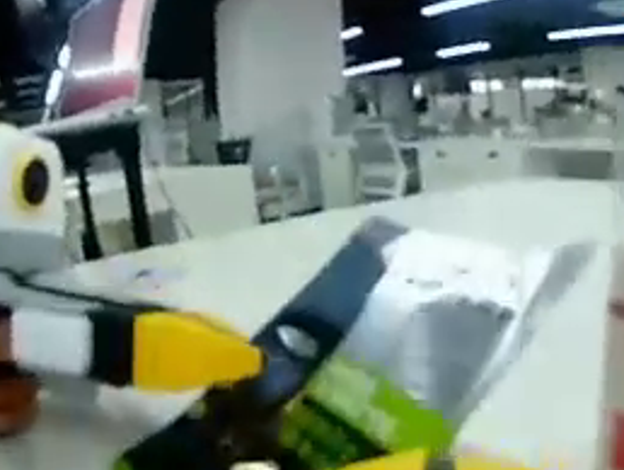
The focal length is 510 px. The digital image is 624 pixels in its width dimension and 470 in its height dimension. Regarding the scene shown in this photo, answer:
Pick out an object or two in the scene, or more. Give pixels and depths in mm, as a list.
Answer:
- blue-green sachet [356, 391]: 165 mm

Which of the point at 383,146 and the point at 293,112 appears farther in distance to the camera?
the point at 293,112

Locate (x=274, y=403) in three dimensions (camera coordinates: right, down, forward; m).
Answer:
(-0.015, 0.060, 0.177)

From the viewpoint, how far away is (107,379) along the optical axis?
174mm

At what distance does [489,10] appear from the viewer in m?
5.047

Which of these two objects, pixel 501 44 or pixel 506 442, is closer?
pixel 506 442

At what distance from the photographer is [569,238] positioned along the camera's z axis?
458 mm

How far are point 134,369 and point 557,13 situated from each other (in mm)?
6029

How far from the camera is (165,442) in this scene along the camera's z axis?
17.7 cm

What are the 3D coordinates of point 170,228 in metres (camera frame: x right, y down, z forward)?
(-0.604, -0.025, 2.097)

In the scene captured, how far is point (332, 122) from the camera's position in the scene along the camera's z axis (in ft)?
13.510

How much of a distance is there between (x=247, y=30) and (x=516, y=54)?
9.861 feet

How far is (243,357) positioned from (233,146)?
4.686 metres

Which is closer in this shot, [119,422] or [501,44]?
[119,422]

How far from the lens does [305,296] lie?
0.201 metres

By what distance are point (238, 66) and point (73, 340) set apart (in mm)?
4888

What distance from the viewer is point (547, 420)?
7.15 inches

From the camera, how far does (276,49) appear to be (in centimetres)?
477.9
